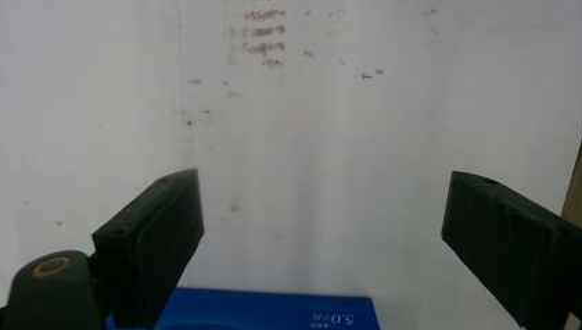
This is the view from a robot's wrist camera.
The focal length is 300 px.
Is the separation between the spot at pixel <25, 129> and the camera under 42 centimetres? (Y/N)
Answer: Y.
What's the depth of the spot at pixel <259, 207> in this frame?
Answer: I'd estimate 24.4 centimetres.
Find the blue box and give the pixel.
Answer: <276, 312>
